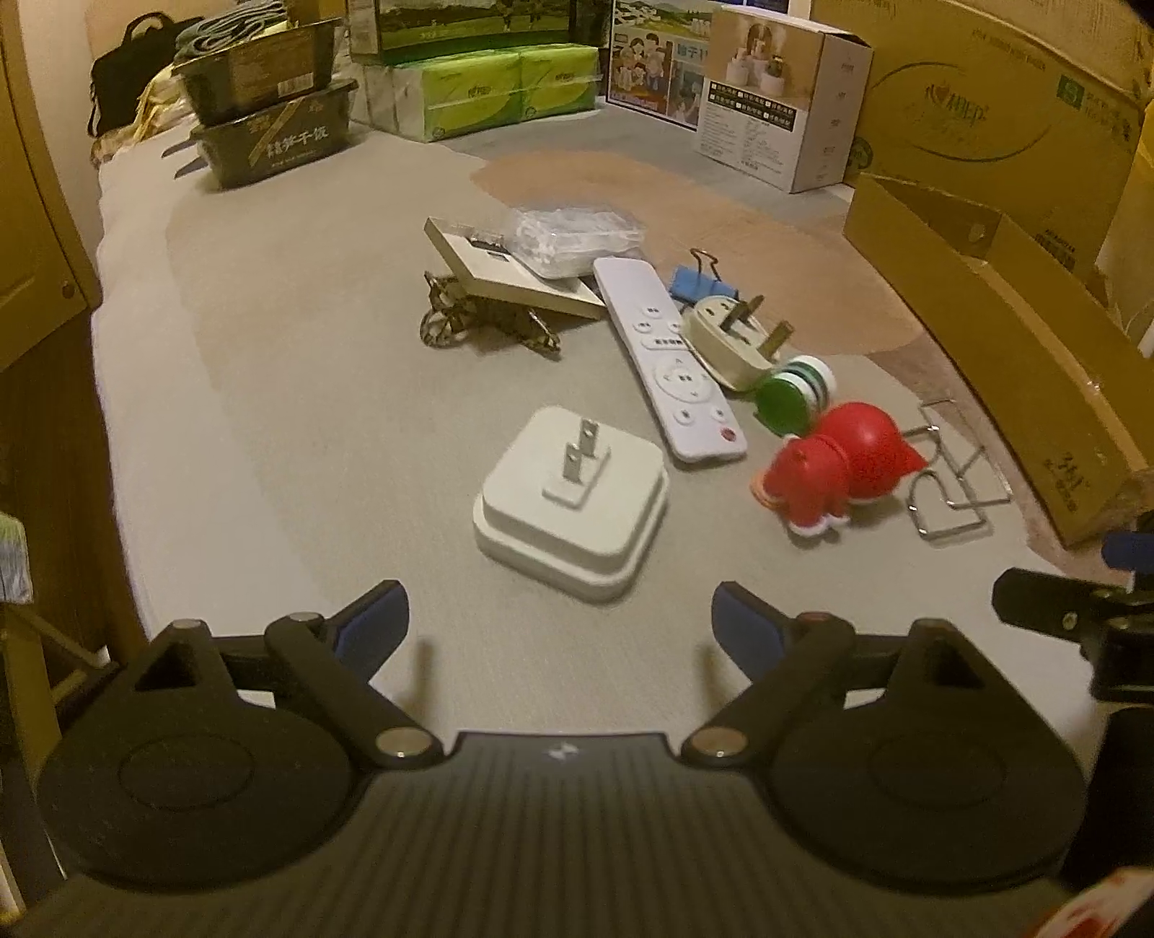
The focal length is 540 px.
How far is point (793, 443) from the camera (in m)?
0.208
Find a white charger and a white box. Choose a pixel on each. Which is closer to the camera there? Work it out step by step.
White charger: pixel (570, 506), depth ≈ 18.4 cm
White box: pixel (787, 79), depth ≈ 38.7 cm
Compare the depths: 18.4 < 38.7
Closer to the camera: white charger
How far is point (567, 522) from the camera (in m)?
0.182
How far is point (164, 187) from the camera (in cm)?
50.6
